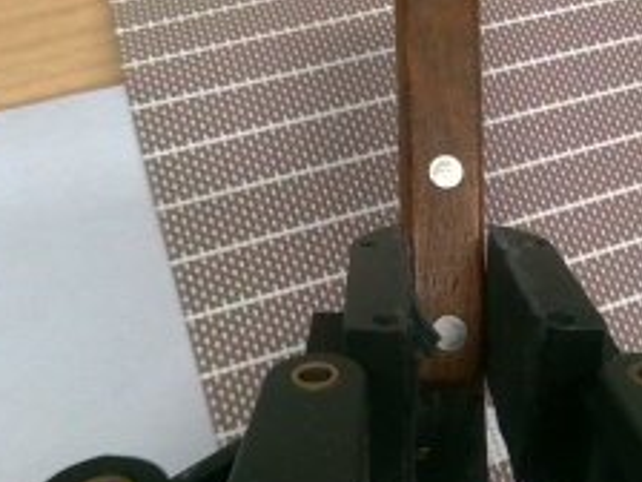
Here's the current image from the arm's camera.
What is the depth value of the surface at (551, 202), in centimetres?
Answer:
It's 14.5 cm away.
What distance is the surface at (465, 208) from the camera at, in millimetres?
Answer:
The surface at (465, 208) sits about 96 mm away.
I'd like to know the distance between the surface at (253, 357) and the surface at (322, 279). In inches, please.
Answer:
Best guess: 0.9 in.
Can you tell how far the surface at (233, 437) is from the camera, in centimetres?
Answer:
It's roughly 13.0 cm from the lens.
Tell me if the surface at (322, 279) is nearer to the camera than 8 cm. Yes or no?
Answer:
No.
